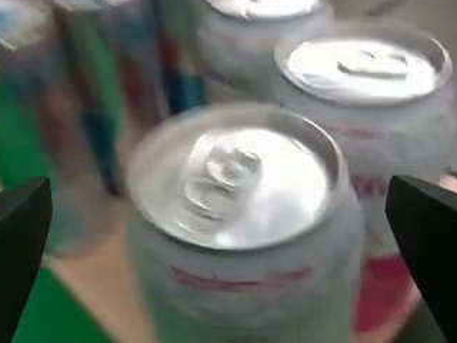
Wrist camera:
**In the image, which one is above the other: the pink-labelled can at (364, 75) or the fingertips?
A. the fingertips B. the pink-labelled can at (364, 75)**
B. the pink-labelled can at (364, 75)

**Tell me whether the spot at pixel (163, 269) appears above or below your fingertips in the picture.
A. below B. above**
A. below

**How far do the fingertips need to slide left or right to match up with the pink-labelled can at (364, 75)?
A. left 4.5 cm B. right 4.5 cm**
B. right 4.5 cm

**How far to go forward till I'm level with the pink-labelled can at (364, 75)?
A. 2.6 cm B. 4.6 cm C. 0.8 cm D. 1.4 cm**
B. 4.6 cm

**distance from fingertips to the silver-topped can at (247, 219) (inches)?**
0.3 in

